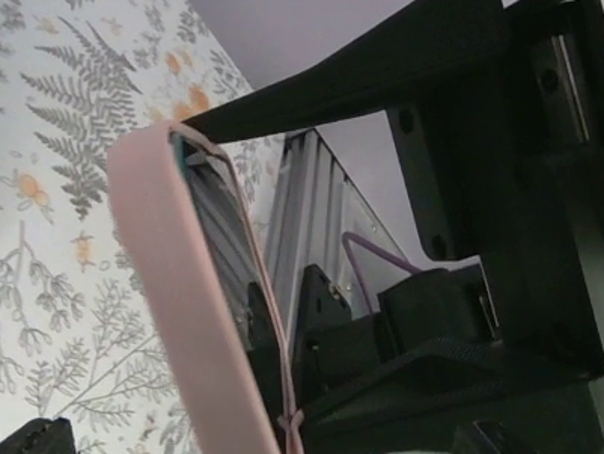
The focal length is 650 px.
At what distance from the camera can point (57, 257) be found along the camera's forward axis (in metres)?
0.333

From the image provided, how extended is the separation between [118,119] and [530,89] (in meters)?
0.317

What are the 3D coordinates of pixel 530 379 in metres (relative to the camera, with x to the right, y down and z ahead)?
(0.055, 0.037, 0.161)

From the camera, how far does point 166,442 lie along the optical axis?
0.351m

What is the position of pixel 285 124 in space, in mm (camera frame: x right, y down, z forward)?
(-4, -24, 154)

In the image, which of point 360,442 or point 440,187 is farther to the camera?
point 440,187

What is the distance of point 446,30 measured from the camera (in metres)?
0.149

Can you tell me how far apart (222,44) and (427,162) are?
532 millimetres

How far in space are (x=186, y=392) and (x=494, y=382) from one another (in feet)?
0.295

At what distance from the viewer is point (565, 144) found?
6.47 inches

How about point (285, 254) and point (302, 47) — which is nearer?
point (285, 254)

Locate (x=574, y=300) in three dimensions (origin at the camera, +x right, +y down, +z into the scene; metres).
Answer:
(0.064, 0.017, 0.158)

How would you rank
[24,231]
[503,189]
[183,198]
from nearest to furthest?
[183,198]
[503,189]
[24,231]

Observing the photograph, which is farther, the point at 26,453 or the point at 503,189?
the point at 503,189

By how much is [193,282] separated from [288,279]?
0.457 meters

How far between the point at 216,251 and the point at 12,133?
0.887 feet

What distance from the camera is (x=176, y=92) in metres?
0.509

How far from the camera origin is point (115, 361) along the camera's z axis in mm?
341

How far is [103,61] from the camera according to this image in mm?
434

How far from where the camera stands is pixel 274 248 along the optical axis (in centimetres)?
56.7

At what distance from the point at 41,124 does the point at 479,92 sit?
0.876ft

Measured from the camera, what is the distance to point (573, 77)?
0.529ft

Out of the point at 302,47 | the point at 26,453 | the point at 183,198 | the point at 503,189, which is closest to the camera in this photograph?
the point at 26,453
